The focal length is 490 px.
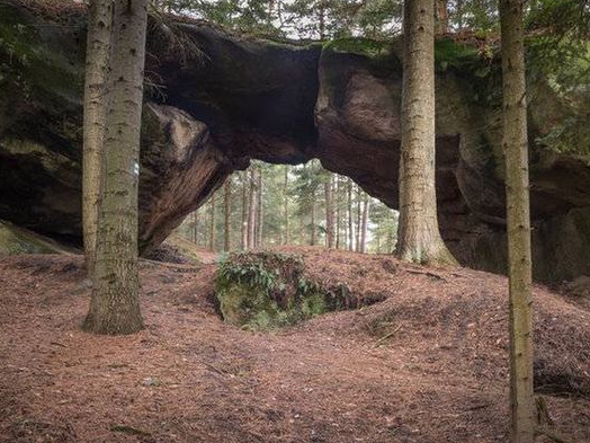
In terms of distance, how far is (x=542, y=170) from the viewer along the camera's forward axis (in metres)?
10.3

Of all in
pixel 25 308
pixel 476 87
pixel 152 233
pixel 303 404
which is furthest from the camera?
pixel 152 233

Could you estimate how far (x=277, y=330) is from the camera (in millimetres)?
7463

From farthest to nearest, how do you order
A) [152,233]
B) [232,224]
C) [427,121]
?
[232,224]
[152,233]
[427,121]

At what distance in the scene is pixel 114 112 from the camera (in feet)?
19.4

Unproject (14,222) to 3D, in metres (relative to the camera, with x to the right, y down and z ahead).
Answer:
(-6.87, 0.03, 11.42)

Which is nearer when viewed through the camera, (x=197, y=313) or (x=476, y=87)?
(x=197, y=313)

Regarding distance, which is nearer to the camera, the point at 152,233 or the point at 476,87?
the point at 476,87

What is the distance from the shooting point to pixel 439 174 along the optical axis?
12.9m

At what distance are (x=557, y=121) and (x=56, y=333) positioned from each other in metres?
9.44

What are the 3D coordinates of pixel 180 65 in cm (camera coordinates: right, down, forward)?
(-308, -418, 1286)

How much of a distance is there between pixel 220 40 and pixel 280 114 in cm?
312

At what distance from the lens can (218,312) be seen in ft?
25.7

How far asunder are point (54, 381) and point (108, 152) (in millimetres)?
2897

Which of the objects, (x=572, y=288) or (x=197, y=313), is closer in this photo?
(x=197, y=313)

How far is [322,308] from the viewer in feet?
26.7

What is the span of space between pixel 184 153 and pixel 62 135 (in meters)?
3.17

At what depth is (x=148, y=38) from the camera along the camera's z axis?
12025 millimetres

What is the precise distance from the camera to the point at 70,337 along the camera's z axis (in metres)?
5.54

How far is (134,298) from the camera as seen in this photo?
236 inches

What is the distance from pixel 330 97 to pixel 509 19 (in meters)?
9.29

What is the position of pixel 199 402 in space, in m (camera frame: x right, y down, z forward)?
(-0.83, 1.58, 4.19)

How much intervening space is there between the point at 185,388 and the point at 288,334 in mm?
2931
